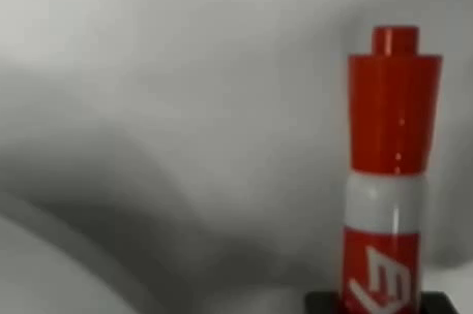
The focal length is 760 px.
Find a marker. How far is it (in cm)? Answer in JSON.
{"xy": [393, 73], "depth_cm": 14.3}
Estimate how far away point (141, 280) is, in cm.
20.3
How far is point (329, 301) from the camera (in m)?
0.162
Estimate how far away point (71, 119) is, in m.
0.189
